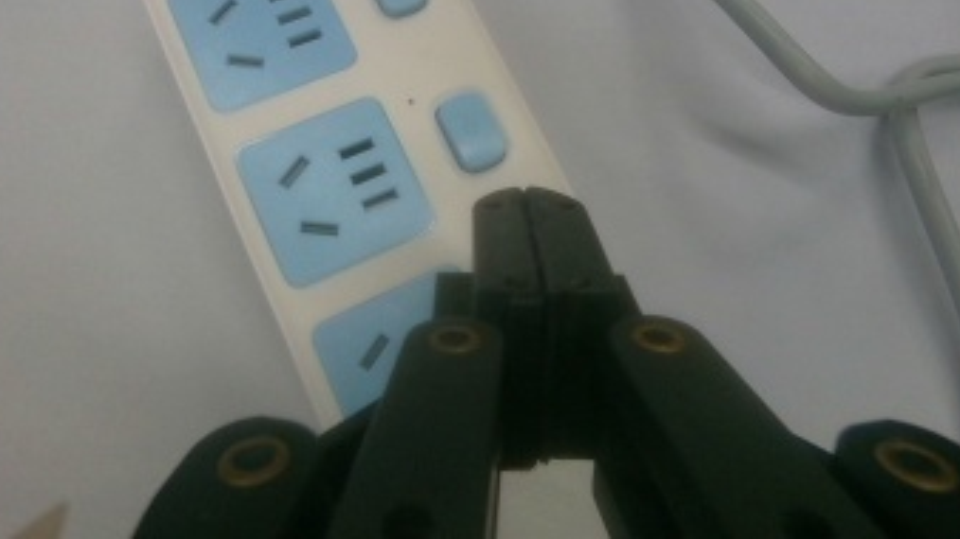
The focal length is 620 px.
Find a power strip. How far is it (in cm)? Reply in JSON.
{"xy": [364, 123], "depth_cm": 13.8}
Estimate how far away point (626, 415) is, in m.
0.07
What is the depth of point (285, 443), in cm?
5.9
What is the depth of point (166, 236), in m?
0.15
